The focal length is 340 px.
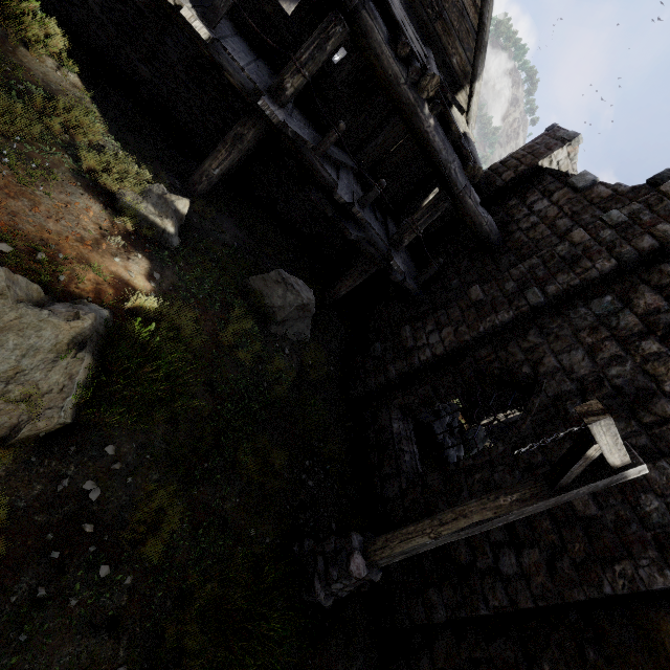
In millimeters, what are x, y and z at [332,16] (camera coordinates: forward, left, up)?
(5785, 45, 5505)

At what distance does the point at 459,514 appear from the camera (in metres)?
4.30

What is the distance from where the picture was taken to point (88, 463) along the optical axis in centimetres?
362

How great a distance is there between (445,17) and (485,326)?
23.5ft

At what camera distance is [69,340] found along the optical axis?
137 inches

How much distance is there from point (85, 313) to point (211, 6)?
5.57 meters

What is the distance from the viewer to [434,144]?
732cm

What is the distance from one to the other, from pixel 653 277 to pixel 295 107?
830 centimetres

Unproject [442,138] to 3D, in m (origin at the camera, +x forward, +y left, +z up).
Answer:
(7.32, -2.35, 4.29)

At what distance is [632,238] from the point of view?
21.2ft

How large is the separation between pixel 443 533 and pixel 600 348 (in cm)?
451

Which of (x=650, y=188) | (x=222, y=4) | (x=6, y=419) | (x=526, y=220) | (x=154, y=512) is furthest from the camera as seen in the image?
(x=526, y=220)

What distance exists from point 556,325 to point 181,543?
7.53 meters

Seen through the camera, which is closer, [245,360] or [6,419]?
[6,419]

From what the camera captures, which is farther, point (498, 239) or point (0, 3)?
point (498, 239)

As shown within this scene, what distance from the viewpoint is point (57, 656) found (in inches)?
121

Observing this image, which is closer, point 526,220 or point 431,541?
point 431,541

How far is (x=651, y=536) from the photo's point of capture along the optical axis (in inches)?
168

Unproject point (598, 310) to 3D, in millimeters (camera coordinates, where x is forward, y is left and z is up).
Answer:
(6465, -5081, 475)

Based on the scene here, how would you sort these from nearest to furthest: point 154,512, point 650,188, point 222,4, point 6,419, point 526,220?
point 6,419 < point 154,512 < point 222,4 < point 650,188 < point 526,220

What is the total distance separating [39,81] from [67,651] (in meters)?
8.39

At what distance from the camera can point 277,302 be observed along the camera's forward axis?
710 centimetres

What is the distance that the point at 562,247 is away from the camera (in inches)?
289
